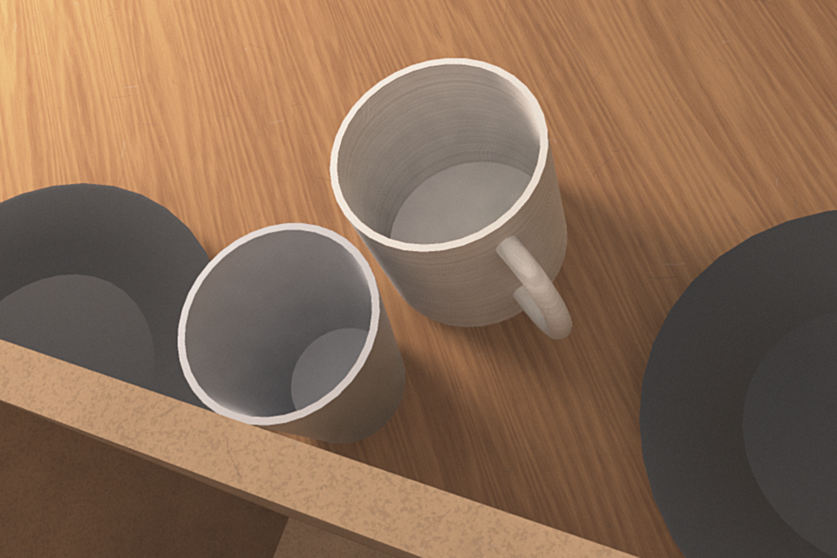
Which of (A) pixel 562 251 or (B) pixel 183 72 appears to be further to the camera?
(B) pixel 183 72

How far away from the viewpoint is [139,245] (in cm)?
46.5

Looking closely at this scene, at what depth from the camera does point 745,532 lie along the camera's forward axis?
0.341 m

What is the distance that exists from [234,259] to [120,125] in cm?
20.4

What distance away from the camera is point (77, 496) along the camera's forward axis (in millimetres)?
257

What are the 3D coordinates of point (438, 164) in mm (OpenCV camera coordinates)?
(10, -58, 442)

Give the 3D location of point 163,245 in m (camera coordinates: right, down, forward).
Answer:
(-0.134, -0.018, 0.458)

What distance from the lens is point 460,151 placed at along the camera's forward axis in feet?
1.430

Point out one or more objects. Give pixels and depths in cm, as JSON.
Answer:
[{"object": "cup", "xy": [292, 336], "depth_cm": 41.5}]

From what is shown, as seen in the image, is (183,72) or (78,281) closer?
(78,281)

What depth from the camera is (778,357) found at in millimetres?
370

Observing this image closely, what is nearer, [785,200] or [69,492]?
[69,492]

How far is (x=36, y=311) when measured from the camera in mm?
475

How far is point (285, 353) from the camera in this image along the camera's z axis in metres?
0.415

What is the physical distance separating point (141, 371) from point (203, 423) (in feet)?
0.916

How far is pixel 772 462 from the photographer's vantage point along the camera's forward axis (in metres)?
0.355

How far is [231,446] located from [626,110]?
322 millimetres

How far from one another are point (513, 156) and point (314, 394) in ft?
0.494
